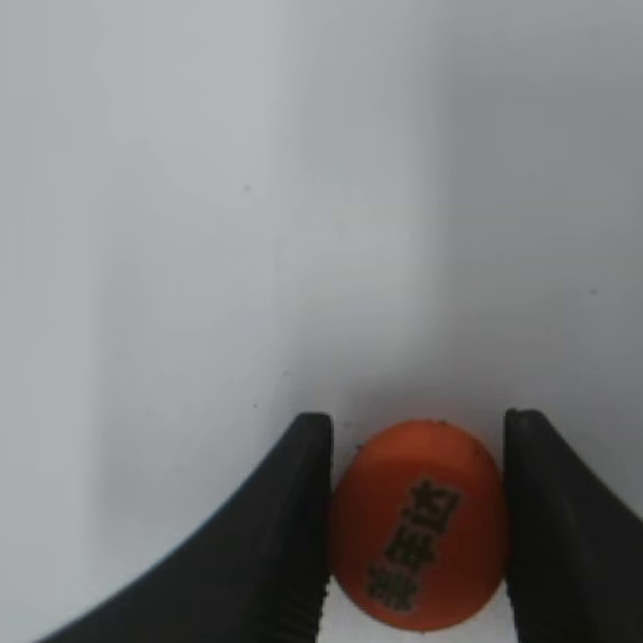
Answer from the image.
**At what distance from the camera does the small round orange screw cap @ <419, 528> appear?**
107 millimetres.

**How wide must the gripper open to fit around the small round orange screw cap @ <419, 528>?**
27 millimetres.

